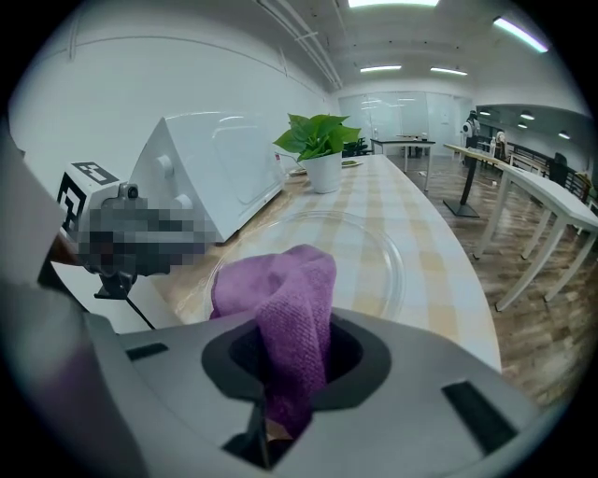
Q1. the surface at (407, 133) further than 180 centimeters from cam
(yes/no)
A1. Yes

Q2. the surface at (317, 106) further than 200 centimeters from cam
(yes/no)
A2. Yes

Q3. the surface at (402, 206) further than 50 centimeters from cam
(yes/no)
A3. No

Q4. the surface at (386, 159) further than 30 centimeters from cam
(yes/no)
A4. Yes

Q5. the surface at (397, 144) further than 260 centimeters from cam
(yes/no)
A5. No

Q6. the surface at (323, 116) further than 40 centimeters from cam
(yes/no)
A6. No

